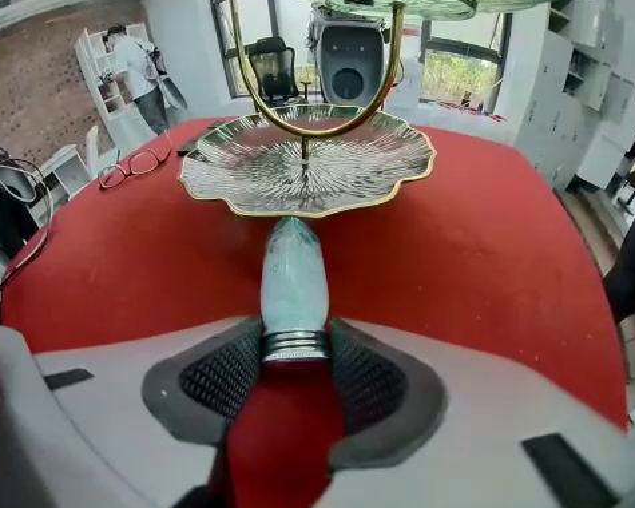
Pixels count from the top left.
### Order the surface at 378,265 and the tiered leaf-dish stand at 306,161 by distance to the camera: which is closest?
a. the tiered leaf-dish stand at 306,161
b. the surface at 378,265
b.

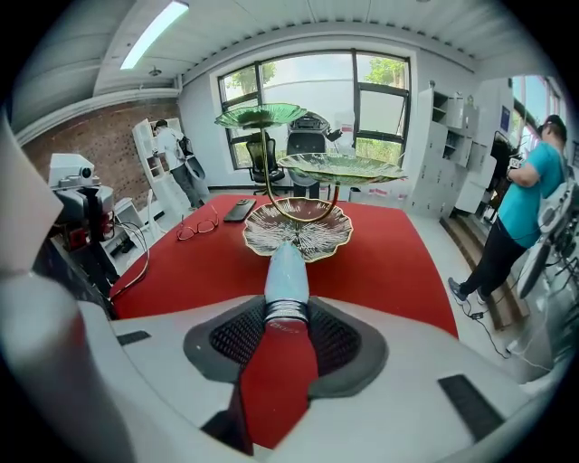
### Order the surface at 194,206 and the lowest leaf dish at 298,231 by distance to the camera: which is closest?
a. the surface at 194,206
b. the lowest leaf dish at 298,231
b.

